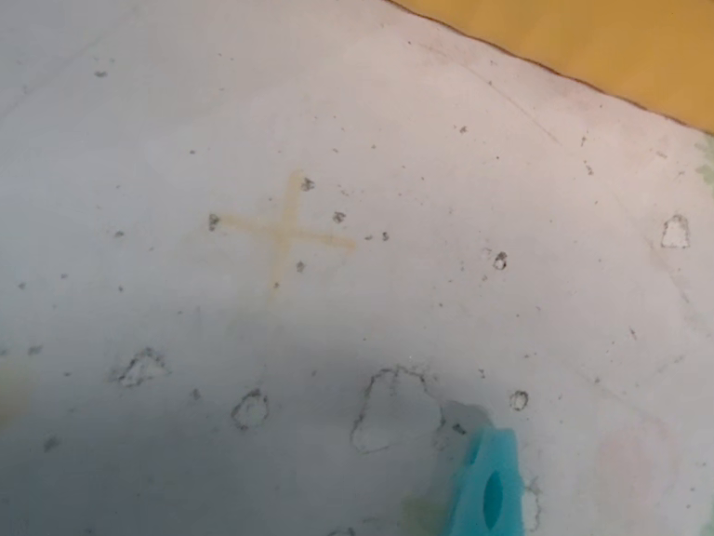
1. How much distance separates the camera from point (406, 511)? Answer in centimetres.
About 14.5 cm.
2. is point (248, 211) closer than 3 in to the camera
No.
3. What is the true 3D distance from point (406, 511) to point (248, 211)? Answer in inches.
About 2.9 in.
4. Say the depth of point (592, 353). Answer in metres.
About 0.159 m.
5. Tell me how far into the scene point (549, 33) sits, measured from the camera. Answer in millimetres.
About 164 mm.
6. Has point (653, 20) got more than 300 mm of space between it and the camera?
No.
